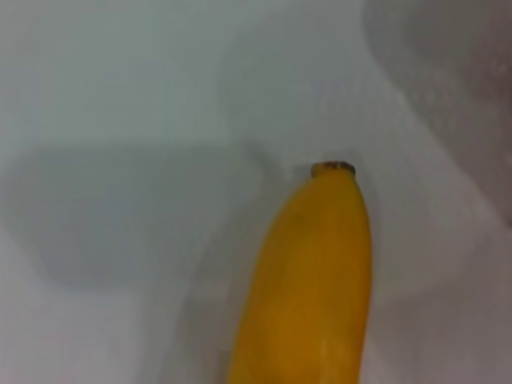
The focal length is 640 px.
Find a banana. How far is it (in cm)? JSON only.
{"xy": [302, 330], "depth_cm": 18.1}
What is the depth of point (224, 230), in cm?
23.1
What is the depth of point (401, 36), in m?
0.260
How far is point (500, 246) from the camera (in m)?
0.228
